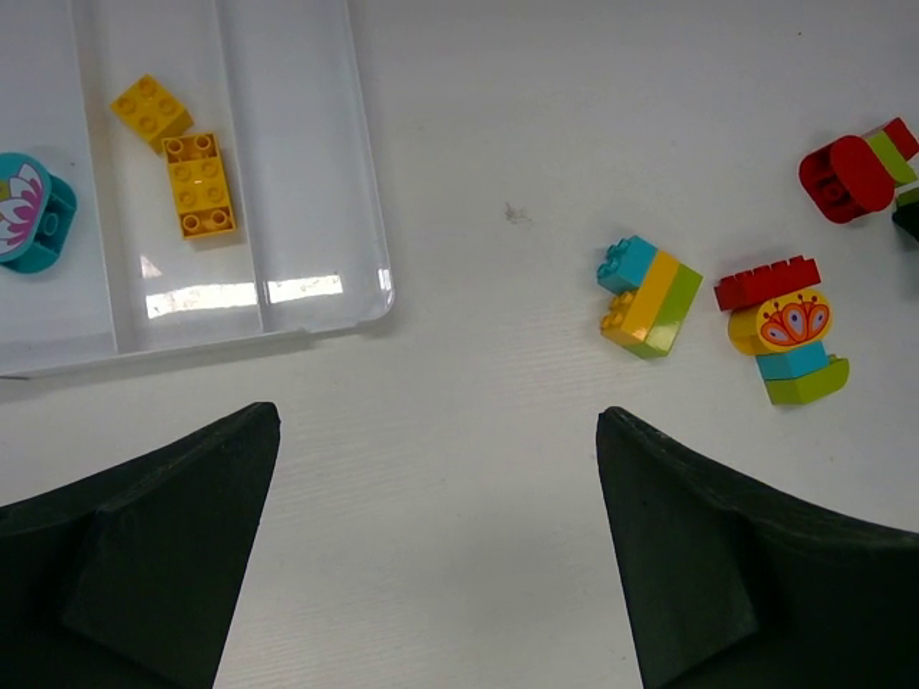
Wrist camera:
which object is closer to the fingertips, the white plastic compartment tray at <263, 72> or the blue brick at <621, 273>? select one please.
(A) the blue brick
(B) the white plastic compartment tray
(A)
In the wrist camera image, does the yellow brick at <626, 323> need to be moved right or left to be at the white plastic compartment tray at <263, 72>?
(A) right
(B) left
(B)
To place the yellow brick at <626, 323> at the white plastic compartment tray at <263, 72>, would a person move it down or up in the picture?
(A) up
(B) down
(A)
